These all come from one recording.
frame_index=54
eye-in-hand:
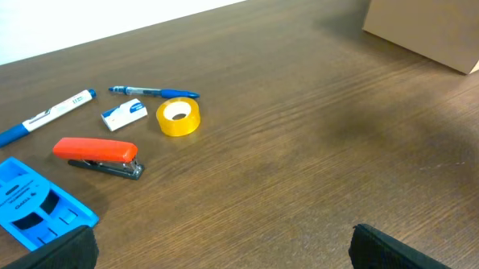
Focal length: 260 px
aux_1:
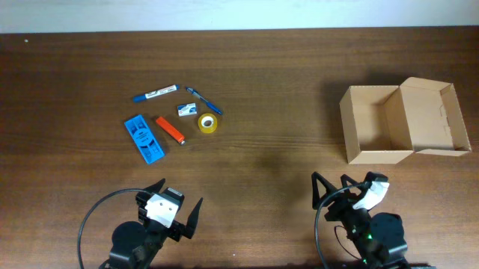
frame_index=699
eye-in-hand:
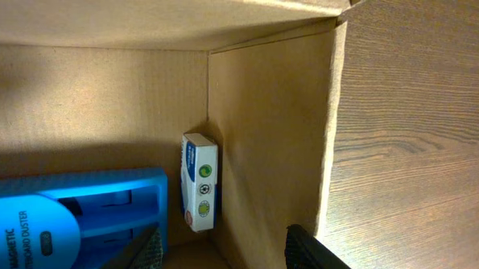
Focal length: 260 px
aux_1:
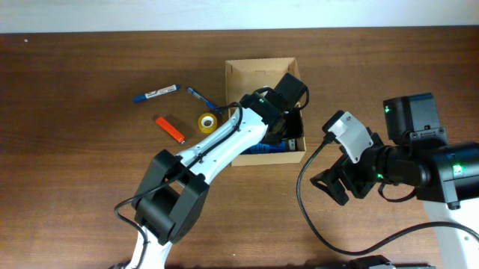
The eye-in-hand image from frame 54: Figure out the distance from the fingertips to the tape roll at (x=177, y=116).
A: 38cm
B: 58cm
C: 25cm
C
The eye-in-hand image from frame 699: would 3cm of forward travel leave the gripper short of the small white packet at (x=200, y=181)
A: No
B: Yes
B
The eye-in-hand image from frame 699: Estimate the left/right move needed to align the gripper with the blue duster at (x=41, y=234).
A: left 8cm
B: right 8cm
A
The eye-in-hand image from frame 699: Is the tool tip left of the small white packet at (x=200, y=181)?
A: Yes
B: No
B
